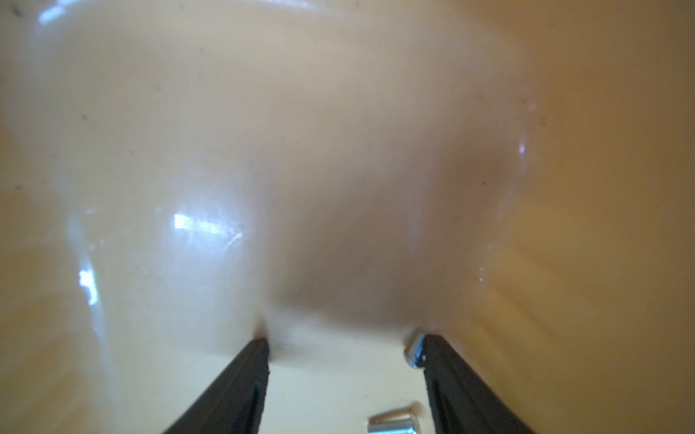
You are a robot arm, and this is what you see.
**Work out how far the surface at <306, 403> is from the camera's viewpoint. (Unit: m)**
0.115

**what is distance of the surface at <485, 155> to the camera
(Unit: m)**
0.082

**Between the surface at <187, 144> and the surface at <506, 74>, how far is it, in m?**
0.097

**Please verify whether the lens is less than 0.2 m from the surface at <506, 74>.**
Yes.

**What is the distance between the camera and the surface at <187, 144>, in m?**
0.072

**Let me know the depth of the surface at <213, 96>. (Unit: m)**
0.068

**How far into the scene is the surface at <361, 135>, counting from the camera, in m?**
0.076

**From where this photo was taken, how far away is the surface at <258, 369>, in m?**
0.086

